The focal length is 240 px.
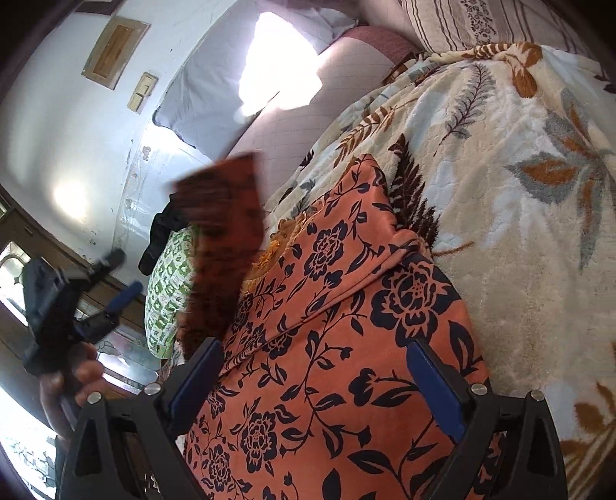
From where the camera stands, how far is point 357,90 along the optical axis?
424mm

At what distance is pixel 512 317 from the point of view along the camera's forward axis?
9.8 cm

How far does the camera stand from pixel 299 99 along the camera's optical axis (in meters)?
0.471

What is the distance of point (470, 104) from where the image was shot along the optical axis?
195mm

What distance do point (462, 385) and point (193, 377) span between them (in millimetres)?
106

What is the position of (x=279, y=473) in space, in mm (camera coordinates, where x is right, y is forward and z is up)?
(-29, 153, -182)

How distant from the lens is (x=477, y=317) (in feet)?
0.393

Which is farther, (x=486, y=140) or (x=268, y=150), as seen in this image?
(x=268, y=150)

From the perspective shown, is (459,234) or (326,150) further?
(326,150)

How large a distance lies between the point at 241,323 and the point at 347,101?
0.523 meters

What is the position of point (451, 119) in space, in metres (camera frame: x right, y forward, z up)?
(0.175, 0.213, 0.191)

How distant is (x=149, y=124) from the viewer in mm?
643

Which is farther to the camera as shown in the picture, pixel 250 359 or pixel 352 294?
pixel 250 359

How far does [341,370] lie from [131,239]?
53.12 inches

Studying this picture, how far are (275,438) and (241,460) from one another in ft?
0.242

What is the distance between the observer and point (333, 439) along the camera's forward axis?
0.142 m

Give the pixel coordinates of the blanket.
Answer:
(519,192)

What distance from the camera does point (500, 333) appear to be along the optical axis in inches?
3.98
